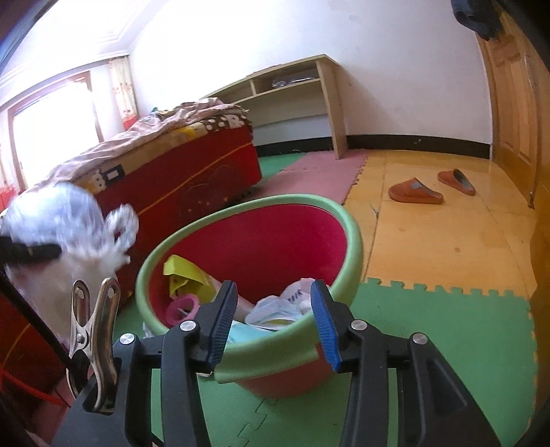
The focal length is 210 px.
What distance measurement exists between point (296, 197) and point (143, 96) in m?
3.634

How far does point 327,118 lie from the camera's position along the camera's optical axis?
1.558 m

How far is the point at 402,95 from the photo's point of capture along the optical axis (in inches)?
45.36

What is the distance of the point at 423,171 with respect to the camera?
37.57 inches

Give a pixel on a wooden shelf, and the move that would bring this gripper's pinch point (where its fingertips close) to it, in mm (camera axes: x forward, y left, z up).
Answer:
(303, 100), offset (1380, -228, 1124)

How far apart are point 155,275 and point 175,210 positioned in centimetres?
56.6

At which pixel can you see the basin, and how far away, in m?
(248, 210), 0.329 m

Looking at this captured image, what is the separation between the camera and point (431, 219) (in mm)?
585

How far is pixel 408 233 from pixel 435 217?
0.160 m

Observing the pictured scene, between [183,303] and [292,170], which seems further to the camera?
[292,170]

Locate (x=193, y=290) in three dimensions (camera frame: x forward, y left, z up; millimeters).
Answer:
(232, 98, -71)

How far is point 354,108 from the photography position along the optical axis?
142.0 centimetres

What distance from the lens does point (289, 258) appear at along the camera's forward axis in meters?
0.343

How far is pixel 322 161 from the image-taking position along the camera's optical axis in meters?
1.436

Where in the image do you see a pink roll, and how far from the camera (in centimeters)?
[182, 308], 21.4 centimeters

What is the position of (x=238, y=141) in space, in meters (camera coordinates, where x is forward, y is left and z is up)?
(0.980, 0.183, 0.449)

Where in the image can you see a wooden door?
[512, 96]

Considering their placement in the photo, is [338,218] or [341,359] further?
[338,218]

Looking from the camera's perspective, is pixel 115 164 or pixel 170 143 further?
pixel 170 143

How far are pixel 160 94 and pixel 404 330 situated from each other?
11.233 feet

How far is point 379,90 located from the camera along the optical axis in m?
1.230
